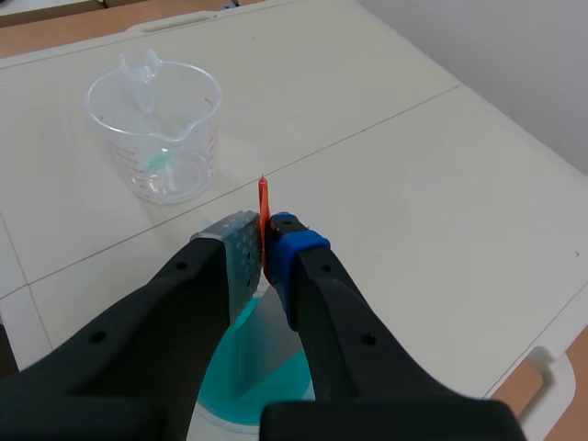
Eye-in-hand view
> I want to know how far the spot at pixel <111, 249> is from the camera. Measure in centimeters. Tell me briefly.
Roughly 28.6 cm from the viewpoint.
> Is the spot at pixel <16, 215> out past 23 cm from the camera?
yep
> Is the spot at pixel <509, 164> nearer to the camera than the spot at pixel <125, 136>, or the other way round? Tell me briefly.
the spot at pixel <125, 136>
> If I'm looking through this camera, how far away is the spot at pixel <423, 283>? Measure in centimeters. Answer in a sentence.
That's 31.4 cm.
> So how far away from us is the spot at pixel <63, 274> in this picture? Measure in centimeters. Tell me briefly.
Approximately 26.9 cm.
